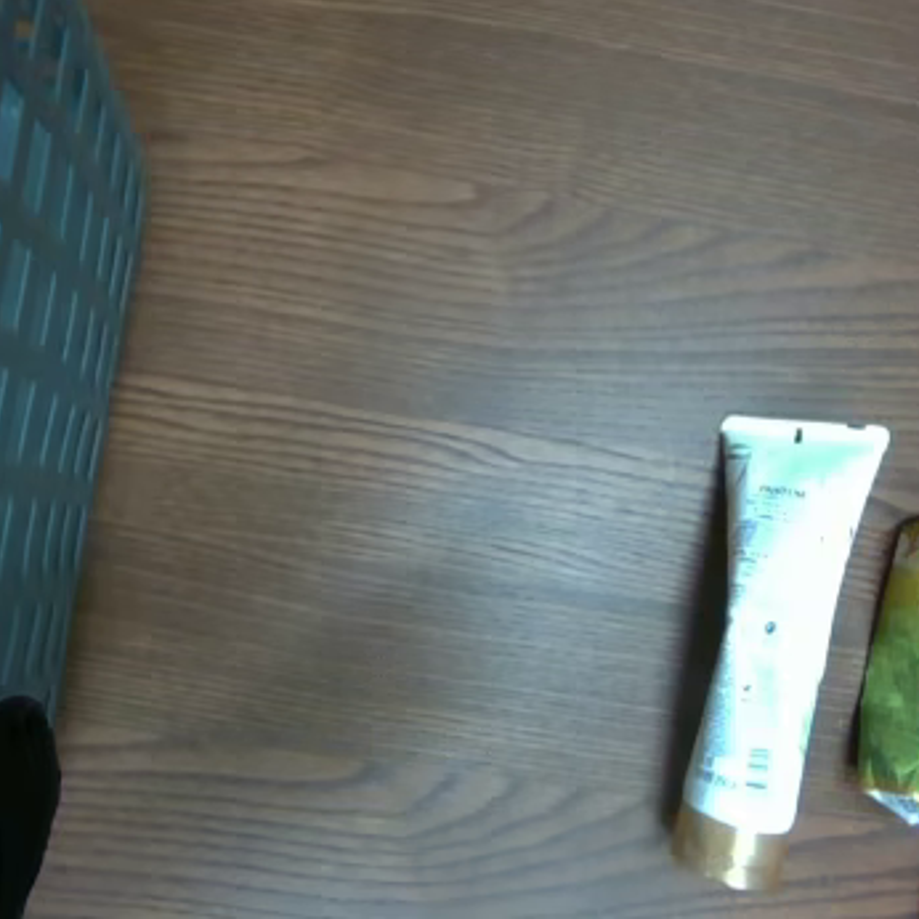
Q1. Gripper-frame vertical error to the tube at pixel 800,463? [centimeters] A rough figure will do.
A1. The gripper should go 11 centimeters down.

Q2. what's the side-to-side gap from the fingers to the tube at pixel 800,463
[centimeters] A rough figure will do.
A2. Best guess: 14 centimeters right.

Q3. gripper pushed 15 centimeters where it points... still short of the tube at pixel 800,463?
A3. yes

